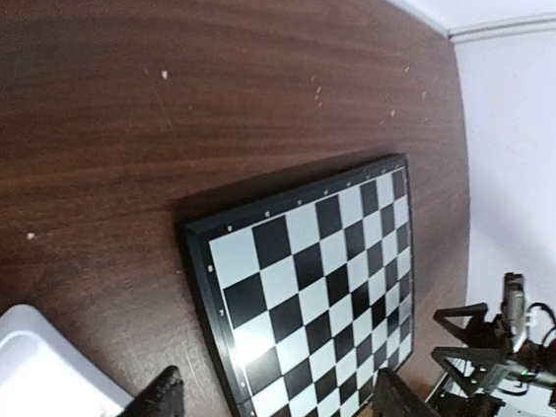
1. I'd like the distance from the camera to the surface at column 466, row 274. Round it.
63 centimetres
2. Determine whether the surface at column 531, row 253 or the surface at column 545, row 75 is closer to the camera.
The surface at column 545, row 75
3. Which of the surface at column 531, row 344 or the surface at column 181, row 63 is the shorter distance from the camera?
The surface at column 181, row 63
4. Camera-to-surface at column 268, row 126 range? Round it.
25 centimetres
